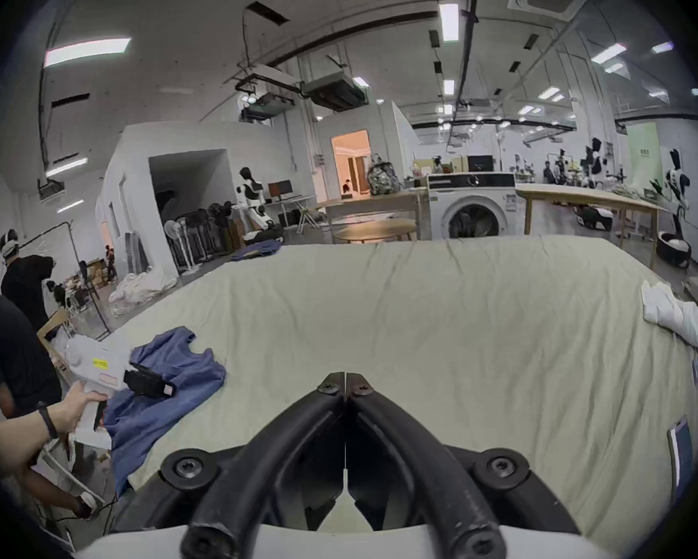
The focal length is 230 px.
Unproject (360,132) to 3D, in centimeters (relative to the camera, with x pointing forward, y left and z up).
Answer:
(576.4, -36.0, 431.3)

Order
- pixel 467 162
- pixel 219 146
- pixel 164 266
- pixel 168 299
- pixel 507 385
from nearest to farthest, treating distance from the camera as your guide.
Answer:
pixel 507 385
pixel 168 299
pixel 164 266
pixel 219 146
pixel 467 162

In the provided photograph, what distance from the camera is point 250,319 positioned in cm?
55.9

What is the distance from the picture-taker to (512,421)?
0.211 m

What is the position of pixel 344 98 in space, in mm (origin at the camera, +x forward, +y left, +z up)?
(4544, 86, 4613)

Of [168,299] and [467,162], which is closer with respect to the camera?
[168,299]

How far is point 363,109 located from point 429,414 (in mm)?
7050

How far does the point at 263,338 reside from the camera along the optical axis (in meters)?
0.482

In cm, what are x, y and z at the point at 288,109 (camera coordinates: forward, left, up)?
(505.3, 169.4, 477.8)

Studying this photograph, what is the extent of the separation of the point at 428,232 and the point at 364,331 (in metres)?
1.249

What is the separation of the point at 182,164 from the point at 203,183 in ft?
3.091

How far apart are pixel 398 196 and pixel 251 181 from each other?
122.81 inches

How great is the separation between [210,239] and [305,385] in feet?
17.601

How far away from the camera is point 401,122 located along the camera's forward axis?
5722 millimetres

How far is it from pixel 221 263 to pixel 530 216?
440.2 cm

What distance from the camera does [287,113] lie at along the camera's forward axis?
522.6cm

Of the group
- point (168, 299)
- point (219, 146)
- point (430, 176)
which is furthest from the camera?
point (219, 146)

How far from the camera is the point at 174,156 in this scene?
10.471ft

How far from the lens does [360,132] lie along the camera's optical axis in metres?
5.588

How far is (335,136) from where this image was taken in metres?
5.842

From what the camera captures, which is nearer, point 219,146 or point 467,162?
point 219,146

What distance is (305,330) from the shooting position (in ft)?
1.604

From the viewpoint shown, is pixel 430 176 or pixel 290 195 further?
pixel 290 195
